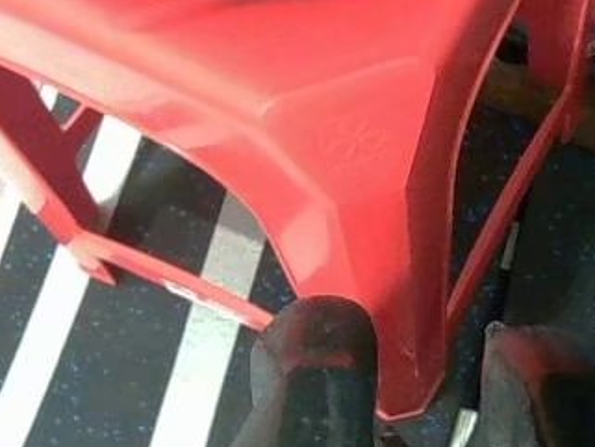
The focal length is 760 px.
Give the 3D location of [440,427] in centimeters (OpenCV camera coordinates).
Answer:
(12.8, 18.2, 64.3)

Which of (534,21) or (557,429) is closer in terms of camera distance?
(557,429)

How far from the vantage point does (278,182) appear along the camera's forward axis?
0.891 ft

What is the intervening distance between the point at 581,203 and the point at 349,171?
0.48 metres

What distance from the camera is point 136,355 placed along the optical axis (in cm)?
68.0

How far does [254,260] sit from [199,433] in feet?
0.53

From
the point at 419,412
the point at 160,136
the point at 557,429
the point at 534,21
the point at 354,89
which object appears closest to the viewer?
the point at 557,429

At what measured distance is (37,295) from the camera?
0.71 metres

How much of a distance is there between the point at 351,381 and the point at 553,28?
0.51m

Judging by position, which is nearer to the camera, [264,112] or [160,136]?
[264,112]

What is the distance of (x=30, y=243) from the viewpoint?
0.73m

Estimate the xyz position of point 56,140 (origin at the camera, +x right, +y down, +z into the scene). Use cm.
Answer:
(-17.1, -5.9, 55.2)

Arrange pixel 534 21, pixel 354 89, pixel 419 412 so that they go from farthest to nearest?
pixel 419 412 > pixel 534 21 > pixel 354 89

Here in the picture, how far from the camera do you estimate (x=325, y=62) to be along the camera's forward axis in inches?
9.29

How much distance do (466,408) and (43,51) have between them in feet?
1.60

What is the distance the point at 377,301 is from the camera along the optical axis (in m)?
0.36

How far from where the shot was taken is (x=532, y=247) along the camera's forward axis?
0.67 metres

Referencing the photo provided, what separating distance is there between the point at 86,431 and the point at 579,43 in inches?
20.66

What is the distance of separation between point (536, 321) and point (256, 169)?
45.8 cm

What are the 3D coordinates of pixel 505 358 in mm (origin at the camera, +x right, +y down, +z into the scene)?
(24, 16, 82)

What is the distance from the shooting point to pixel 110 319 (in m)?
0.69

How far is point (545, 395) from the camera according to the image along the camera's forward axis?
2.77 inches

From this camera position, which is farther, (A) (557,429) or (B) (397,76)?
(B) (397,76)
